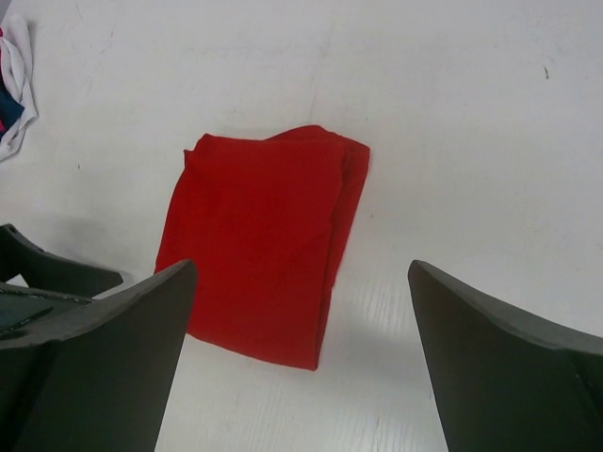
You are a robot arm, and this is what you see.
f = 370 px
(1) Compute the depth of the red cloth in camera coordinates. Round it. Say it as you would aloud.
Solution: thirty-four centimetres
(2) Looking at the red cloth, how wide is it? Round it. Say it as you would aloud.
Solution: eighteen centimetres
